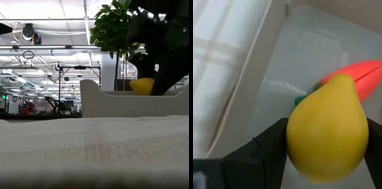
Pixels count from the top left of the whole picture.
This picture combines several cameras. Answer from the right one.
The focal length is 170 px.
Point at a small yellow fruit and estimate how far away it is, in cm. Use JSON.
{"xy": [327, 131], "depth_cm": 7.2}
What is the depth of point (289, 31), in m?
0.168
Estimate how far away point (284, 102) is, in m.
0.161
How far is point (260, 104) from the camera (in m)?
0.157
